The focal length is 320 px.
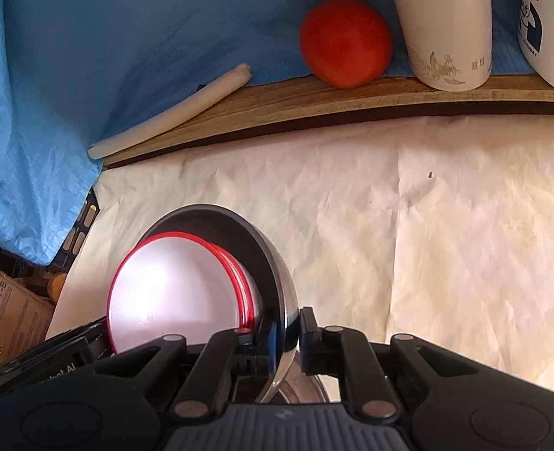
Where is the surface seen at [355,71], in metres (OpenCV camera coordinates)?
(0.055, -0.111, 0.206)

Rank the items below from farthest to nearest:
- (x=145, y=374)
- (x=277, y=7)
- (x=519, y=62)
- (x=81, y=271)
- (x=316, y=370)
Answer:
(x=81, y=271) → (x=277, y=7) → (x=519, y=62) → (x=316, y=370) → (x=145, y=374)

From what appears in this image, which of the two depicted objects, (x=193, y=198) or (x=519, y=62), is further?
(x=193, y=198)

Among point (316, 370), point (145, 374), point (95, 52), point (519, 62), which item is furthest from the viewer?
point (95, 52)

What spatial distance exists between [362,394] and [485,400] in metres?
0.028

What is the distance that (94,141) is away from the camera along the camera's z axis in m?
0.355

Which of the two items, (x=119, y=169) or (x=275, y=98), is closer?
(x=275, y=98)

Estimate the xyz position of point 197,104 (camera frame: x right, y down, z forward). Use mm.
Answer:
(-77, -116, 287)

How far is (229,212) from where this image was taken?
150 mm

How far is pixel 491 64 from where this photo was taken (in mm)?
170

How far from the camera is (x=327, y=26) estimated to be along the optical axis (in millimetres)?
190

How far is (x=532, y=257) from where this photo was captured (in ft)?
0.570

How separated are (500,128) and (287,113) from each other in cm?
18.0

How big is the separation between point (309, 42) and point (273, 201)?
0.483 ft

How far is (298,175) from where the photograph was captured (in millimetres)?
295

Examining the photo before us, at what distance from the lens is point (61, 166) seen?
13.17 inches

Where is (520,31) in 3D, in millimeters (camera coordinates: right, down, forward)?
(175, -145, 150)

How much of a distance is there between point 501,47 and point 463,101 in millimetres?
59

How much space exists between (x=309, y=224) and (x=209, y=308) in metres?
0.148

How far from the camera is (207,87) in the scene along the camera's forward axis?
0.918 ft

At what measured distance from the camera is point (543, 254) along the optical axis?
17.0 centimetres

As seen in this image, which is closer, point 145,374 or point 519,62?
point 145,374

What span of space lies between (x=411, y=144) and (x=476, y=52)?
10.5 centimetres
